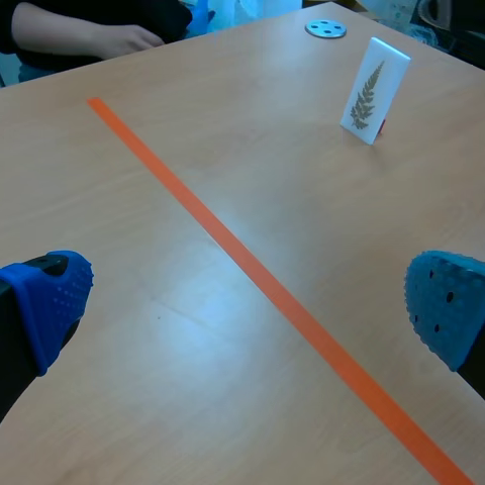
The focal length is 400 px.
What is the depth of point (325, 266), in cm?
38.3
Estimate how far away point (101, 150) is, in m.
0.479
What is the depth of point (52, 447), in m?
0.272
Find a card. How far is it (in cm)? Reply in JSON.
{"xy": [375, 89], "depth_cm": 47.8}
